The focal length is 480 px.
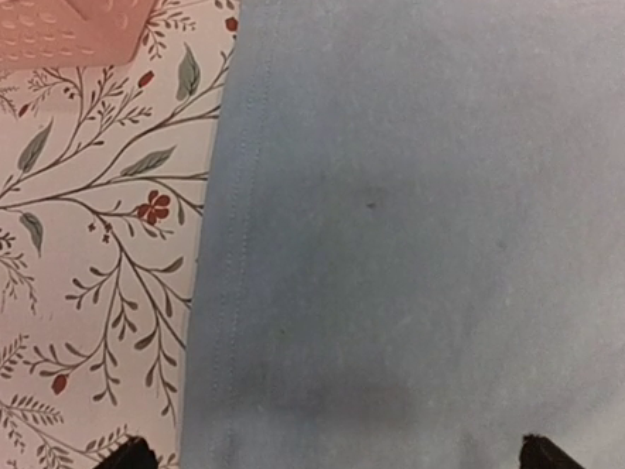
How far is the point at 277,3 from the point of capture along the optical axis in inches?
8.39

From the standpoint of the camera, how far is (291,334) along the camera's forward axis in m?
0.178

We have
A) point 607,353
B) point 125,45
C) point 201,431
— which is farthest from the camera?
point 125,45

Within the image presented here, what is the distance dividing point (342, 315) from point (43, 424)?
5.99 inches

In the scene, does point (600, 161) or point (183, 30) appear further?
point (183, 30)

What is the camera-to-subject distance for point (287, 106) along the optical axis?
199 mm

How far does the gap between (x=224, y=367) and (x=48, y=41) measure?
17.4 centimetres

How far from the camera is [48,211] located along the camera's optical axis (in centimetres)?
21.6

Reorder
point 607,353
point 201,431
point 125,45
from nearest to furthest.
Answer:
point 607,353 → point 201,431 → point 125,45

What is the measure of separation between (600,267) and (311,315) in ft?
0.367

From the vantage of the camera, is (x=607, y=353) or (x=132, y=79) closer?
(x=607, y=353)

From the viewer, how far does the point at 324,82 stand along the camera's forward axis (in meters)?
0.199

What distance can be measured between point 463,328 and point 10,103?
26.9 cm

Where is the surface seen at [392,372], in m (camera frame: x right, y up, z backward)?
(0.029, -0.050, -0.168)

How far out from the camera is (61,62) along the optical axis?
0.225 metres

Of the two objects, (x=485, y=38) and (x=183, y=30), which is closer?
(x=485, y=38)

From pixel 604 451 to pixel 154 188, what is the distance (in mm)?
214

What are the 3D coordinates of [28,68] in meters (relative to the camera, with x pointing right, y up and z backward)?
(-0.170, 0.097, -0.242)

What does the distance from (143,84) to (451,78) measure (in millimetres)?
145

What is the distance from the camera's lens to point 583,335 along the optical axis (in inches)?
6.14

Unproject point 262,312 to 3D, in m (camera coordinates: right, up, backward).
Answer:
(-0.019, -0.030, -0.182)

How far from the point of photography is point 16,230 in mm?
218

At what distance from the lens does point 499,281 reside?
6.58 inches
